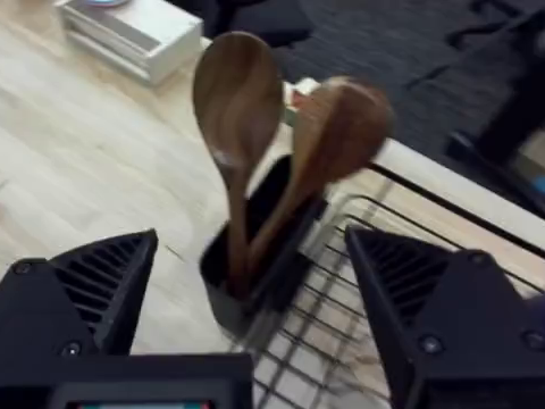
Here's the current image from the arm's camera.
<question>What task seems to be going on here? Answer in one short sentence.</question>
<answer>The gripper seems to be putting utensils into a holder on a dish rack or taking them out.</answer>
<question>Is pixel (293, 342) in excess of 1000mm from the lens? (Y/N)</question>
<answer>N</answer>
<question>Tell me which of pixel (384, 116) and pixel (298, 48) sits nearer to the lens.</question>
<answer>pixel (384, 116)</answer>
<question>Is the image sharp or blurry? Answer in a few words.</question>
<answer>Somewhat blurry, with soft detail</answer>
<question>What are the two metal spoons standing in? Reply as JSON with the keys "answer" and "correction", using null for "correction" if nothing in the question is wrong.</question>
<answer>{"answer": "a black holder", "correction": "The spoons look wooden, not metal."}</answer>
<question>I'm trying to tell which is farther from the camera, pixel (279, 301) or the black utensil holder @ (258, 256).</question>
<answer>pixel (279, 301)</answer>
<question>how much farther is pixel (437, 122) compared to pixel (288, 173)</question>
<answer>1485mm</answer>
